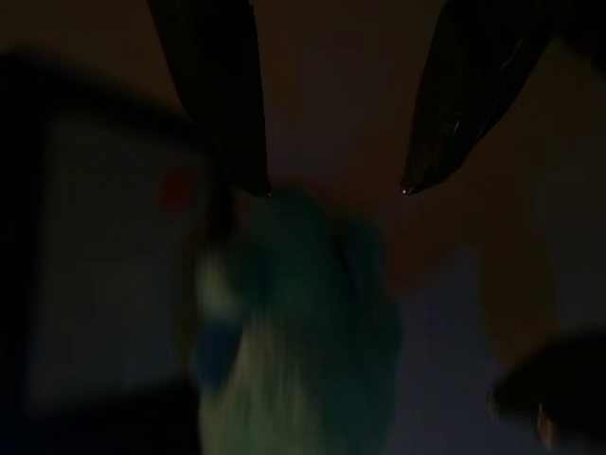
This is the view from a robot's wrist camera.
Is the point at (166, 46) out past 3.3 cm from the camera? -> yes
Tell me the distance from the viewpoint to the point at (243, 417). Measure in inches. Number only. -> 4.4
